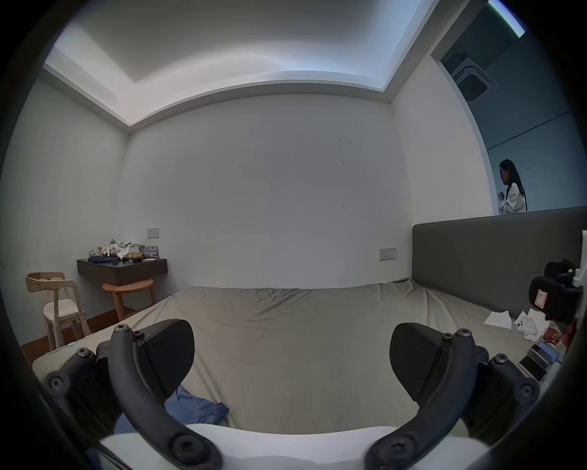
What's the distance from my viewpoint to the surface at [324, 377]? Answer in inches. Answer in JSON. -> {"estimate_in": 16.3}
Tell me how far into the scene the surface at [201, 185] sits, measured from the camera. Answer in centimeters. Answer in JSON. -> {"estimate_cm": 136.4}
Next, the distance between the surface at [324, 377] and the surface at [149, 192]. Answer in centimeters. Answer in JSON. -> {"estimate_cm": 205.5}
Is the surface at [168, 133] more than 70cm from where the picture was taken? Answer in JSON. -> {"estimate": true}
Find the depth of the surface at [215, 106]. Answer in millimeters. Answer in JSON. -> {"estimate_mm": 1367}
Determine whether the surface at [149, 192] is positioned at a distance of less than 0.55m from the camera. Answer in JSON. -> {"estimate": false}
